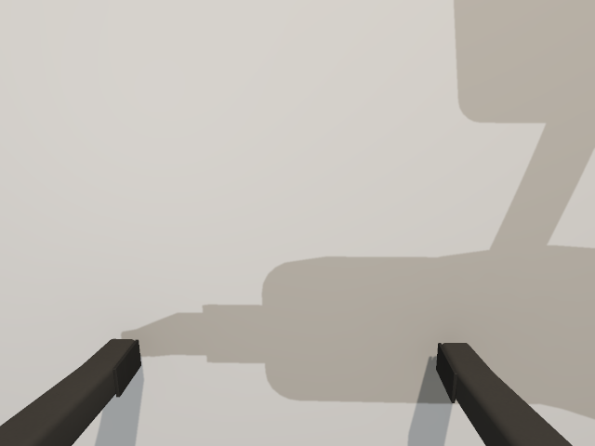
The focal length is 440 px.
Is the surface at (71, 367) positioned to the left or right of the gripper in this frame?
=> left
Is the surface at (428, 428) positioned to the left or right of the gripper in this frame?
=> right
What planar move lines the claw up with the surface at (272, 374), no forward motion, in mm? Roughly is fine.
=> 5 millimeters left, then 12 millimeters down
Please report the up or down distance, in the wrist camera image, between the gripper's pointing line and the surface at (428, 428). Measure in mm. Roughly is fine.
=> 33 millimeters down
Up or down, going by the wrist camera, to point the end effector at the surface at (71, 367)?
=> down
